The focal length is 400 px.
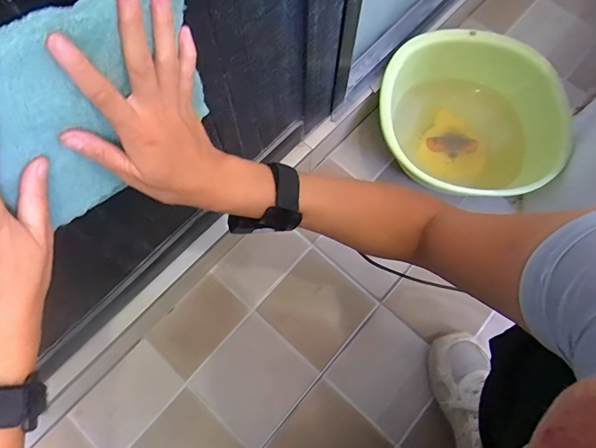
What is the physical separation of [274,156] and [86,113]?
36.2 cm

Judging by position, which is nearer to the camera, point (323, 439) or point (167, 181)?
point (167, 181)

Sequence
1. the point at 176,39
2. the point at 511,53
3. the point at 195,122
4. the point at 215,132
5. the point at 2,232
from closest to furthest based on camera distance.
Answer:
the point at 2,232
the point at 176,39
the point at 195,122
the point at 215,132
the point at 511,53

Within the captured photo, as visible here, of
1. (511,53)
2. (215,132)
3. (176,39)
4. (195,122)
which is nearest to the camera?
(176,39)

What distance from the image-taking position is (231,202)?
0.350 m

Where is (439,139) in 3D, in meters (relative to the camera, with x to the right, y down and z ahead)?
(0.250, -0.149, 0.713)

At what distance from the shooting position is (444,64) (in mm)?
719

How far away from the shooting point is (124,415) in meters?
0.605

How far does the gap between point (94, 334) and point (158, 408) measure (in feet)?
0.539

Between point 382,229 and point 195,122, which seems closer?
point 195,122

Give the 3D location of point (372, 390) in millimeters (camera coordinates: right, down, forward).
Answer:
(115, 256, 620)

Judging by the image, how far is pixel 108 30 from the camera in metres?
0.250

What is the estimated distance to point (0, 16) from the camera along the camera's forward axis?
213 mm

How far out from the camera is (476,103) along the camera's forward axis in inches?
29.42

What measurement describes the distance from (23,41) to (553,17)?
3.277ft

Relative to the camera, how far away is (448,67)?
2.359ft

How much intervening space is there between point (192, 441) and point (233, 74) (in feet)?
1.684

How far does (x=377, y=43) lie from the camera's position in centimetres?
65.6

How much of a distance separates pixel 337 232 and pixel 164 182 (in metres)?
0.163

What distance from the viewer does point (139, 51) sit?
10.65 inches

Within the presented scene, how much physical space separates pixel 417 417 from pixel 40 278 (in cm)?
55.1

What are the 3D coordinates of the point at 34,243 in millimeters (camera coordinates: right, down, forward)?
(-180, 13, 274)

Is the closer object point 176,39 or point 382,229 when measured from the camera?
point 176,39
